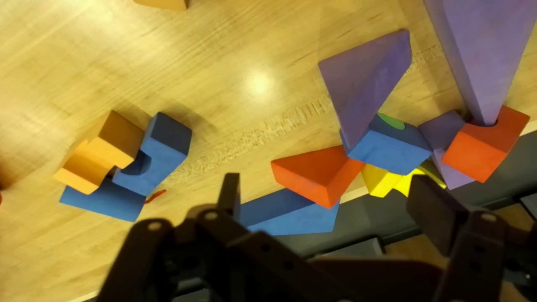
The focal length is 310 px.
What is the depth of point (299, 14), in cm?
23.4
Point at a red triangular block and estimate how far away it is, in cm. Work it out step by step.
Position in the image: (314, 172)
Endpoints: (296, 192), (331, 147)
Span in the image = √((331 - 296)² + (192 - 147)²) = 57 px
True span ≈ 6.3 cm
Distance = focal length · true span / span in the image = 310 · 6.3 / 57 = 34.3 cm
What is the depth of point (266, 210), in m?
0.366
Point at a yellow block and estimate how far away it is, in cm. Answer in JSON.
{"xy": [381, 180], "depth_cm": 32.1}
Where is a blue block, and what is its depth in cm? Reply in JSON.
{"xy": [390, 144], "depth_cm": 28.3}
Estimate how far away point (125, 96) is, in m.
0.272
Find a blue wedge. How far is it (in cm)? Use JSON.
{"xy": [293, 217], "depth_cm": 35.6}
